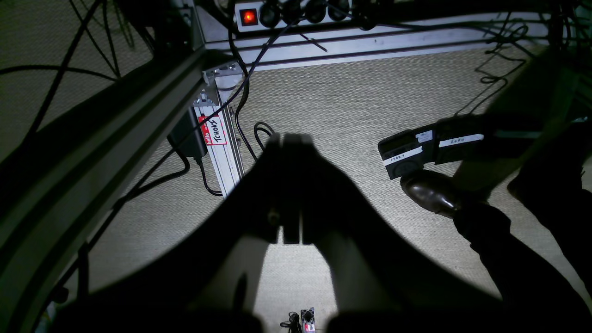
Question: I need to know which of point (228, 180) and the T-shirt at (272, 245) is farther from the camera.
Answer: not in this picture

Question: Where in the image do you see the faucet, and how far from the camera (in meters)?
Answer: not in view

